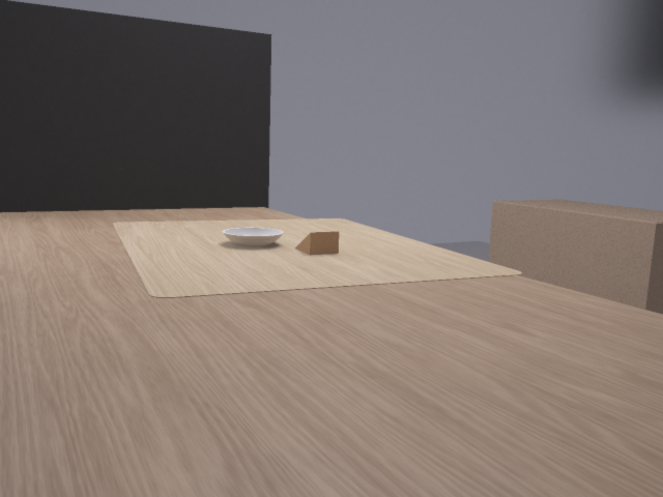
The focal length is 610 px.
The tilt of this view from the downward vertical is 80 deg.
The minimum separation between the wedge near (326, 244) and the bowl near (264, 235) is 1.1 inches.
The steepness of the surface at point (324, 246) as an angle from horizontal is 90 deg.
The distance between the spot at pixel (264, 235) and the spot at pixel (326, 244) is 5.0 inches.
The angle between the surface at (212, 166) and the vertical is 0 deg.
